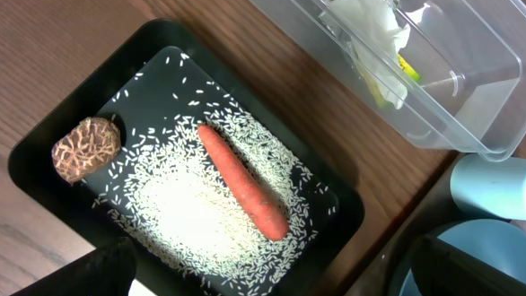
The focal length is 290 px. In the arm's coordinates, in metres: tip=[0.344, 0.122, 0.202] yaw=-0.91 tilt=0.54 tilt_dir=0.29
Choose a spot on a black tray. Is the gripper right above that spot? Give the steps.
Black tray: pixel (65, 200)
Spot straight below the gripper: (230, 190)
Error right in the picture ≈ -0.148 m
Error up in the picture ≈ -0.008 m
Picture right, in the arm's axes = (cos(yaw), sin(yaw)) = (cos(-0.91), sin(-0.91)) = (0.614, -0.790)
Picture up, in the arm's axes = (-sin(yaw), cos(yaw)) = (0.790, 0.614)
Move = error right × picture right + error up × picture up = -0.148 × (0.614, -0.790) + (-0.008) × (0.790, 0.614) = (-0.097, 0.112) m
Target = tip + move = (0.344, 0.122) + (-0.097, 0.112) = (0.247, 0.234) m
Length of the move = √((-0.097)² + 0.112²) = 0.148 m
Lined up (within 0.02 m)? 0.148 ≥ 0.02, so no
